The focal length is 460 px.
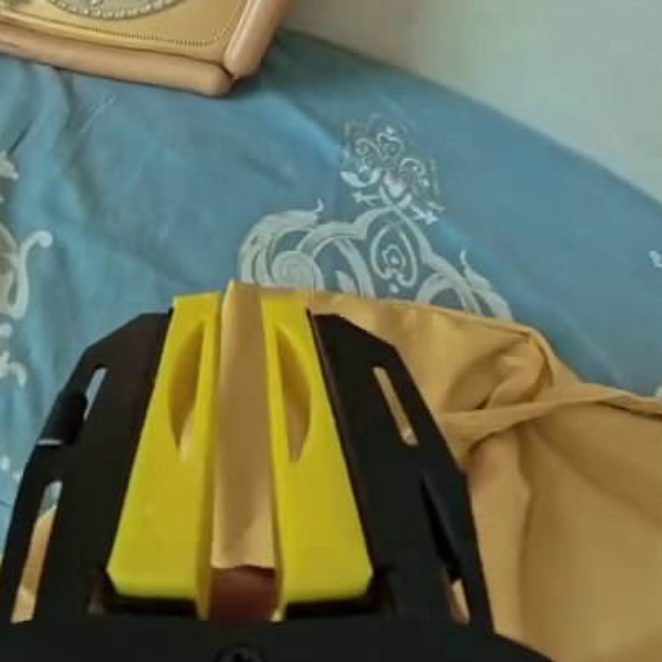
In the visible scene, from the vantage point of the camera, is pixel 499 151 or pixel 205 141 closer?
pixel 205 141

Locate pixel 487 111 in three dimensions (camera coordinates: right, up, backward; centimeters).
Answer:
(25.9, 33.9, -67.6)

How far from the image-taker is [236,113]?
0.498 meters

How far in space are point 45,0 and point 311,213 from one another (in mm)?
450

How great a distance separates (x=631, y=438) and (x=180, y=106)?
0.623m

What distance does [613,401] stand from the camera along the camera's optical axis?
0.454m

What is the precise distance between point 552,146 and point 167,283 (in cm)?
65.2

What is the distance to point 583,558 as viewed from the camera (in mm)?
396

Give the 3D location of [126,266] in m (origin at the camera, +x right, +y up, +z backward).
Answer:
(-0.176, 0.056, -0.373)

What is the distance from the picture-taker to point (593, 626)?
37.1cm

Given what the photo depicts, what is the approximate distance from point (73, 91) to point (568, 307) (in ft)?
2.105

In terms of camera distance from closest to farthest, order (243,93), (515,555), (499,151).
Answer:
(515,555) < (243,93) < (499,151)

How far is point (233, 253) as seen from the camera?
41.7 centimetres

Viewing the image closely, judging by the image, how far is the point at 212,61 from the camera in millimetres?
475

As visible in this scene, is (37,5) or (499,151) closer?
(37,5)

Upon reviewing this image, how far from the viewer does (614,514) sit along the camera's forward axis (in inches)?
16.87

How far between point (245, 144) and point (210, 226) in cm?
12.5

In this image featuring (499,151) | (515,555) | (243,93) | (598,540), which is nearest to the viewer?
(515,555)

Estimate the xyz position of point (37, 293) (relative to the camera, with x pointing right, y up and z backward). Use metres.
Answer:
(-0.243, 0.031, -0.334)

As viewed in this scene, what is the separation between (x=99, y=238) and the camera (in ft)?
1.229

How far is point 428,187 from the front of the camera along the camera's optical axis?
54.5cm

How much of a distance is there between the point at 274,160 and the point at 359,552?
1.556 feet
